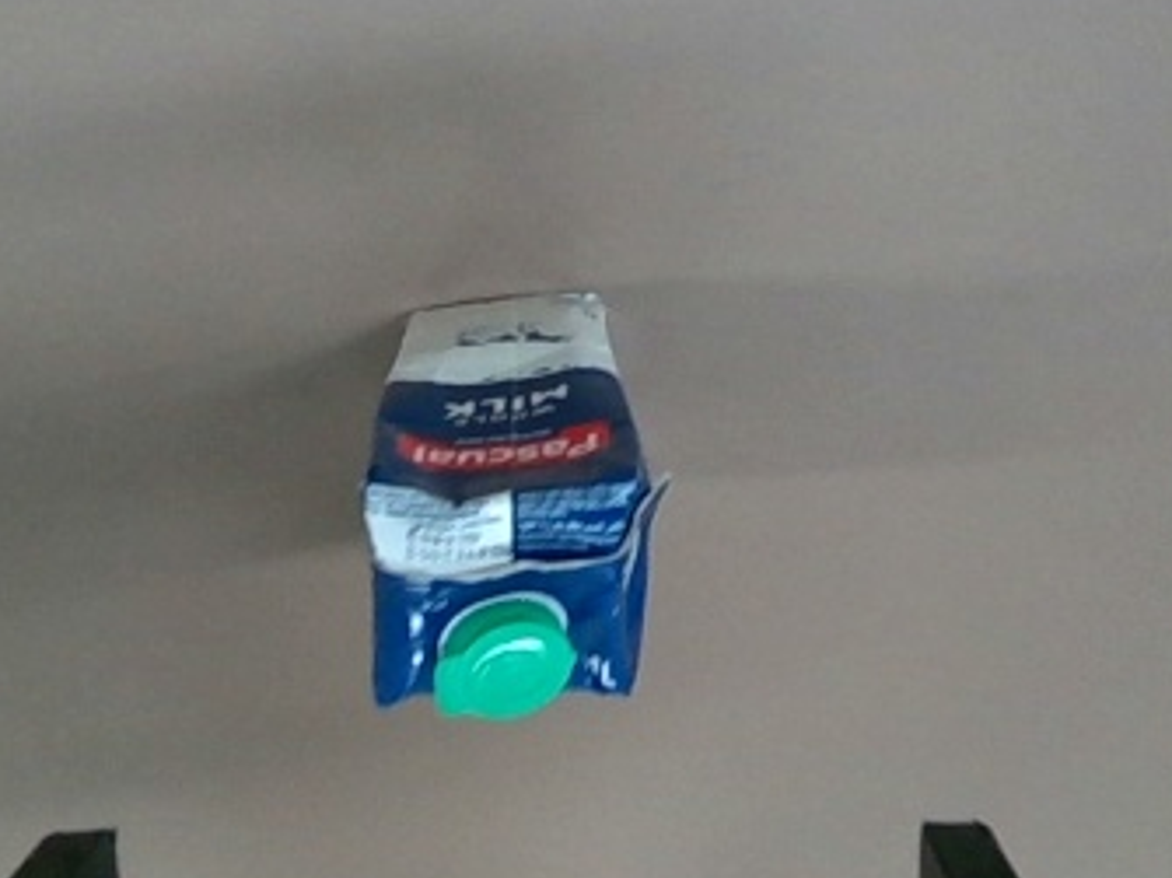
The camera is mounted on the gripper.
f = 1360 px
What is the true 3D distance from the green cap located at (505,648) to the dark-blue milk carton located at (512,498)? Round it. Say it as you would aloud. -> four centimetres
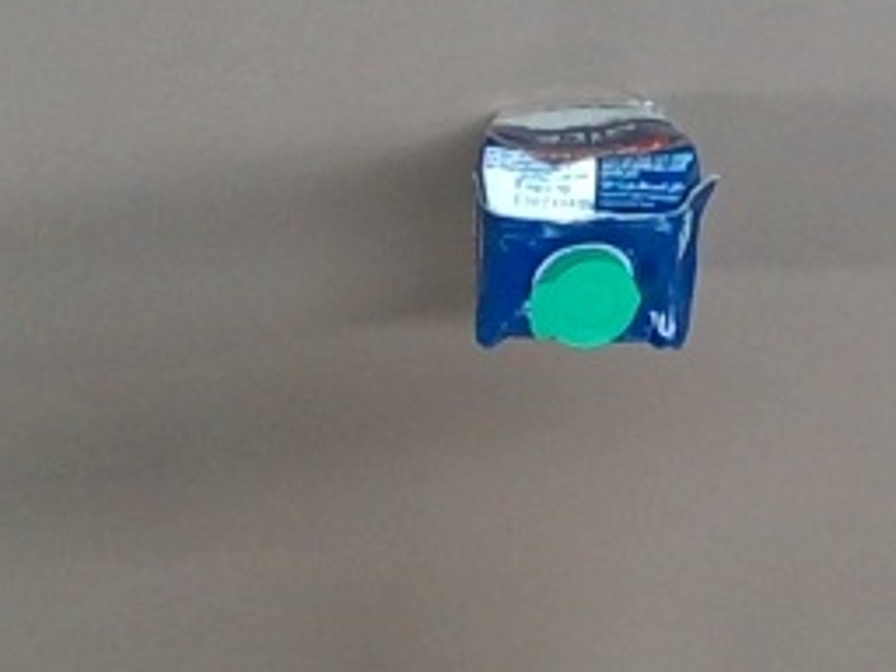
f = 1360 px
What is the true 3D distance from the green cap located at (579,292) to the dark-blue milk carton located at (589,187)? Round it. Say it as you would aloud. -> three centimetres
